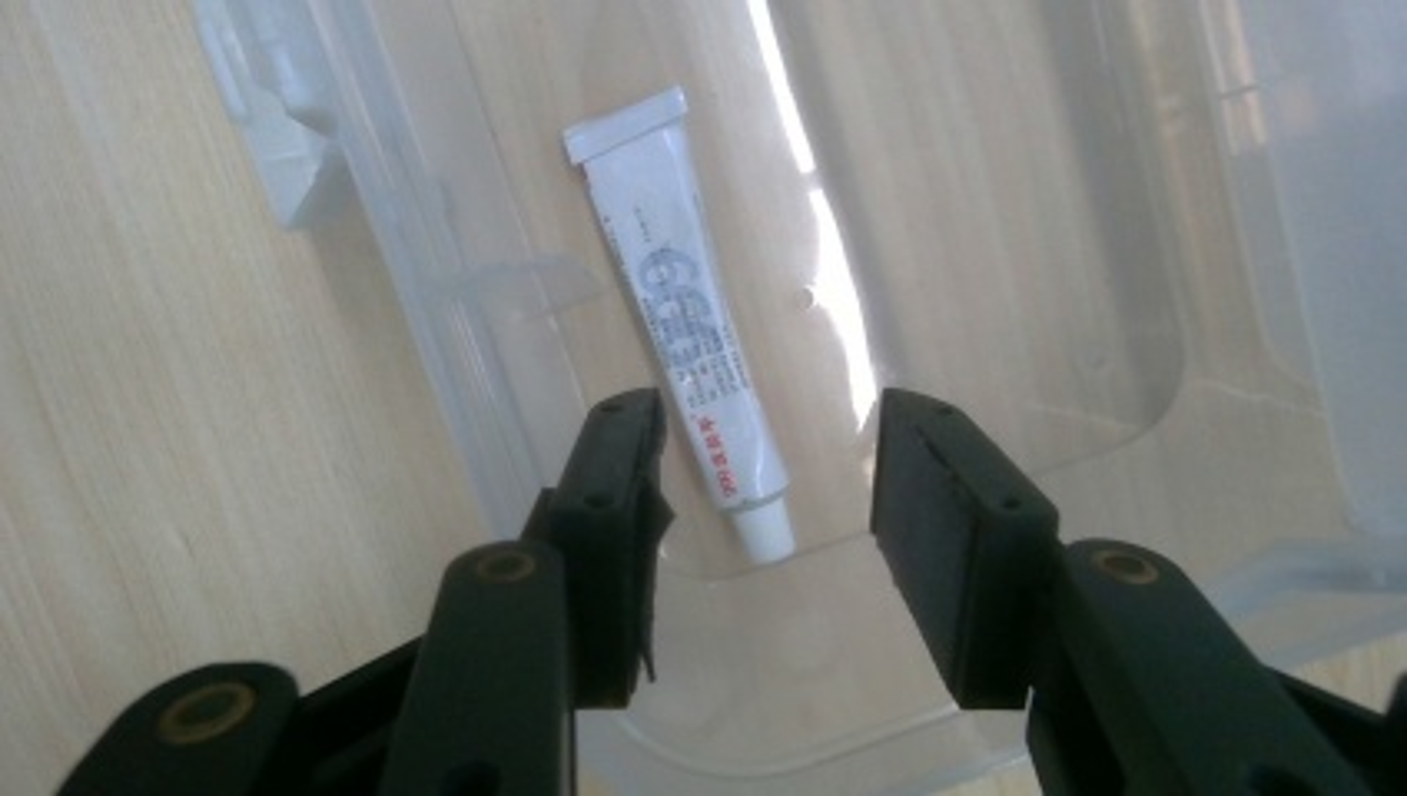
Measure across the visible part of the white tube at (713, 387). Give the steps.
Real size ≈ 12.4 cm
Edges: (622, 112), (771, 559)
Apparent size = √((771 − 622)² + (559 − 112)²) = 471 px
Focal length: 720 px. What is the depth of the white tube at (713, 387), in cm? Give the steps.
Distance from the camera = focal length × real size ÷ apparent size = 720 × 12.4 ÷ 471 = 19.0 cm
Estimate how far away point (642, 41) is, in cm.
19.8
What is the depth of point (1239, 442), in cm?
22.3
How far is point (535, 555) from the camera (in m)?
0.070
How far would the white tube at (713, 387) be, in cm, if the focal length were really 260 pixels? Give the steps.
Distance from the camera = focal length × real size ÷ apparent size = 260 × 12.4 ÷ 471 = 6.8 cm
